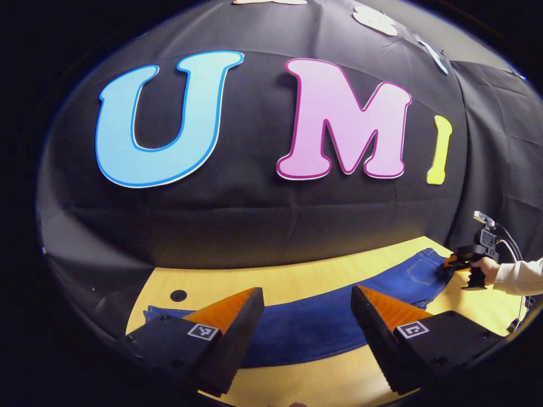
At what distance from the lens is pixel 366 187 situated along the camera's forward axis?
1.390 ft

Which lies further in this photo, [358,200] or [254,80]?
[358,200]

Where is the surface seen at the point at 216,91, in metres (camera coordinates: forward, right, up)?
(0.273, -0.118, 0.240)

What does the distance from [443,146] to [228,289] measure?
35.78 inches

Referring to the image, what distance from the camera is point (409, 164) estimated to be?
0.412 meters

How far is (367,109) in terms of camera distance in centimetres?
32.8

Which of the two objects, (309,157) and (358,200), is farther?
(358,200)

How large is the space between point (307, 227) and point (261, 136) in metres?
0.277

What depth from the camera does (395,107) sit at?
33.0cm

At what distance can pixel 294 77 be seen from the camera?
0.286 metres

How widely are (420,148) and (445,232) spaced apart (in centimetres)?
63.5

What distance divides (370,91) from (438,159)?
1.318 feet

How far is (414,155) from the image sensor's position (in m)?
0.399

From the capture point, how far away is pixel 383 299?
0.316ft

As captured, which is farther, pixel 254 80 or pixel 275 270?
pixel 275 270

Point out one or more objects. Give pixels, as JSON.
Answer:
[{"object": "cuffs", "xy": [156, 311]}]

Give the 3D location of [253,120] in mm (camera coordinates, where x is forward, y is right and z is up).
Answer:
(316, -42, 181)

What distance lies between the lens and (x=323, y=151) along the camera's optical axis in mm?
362
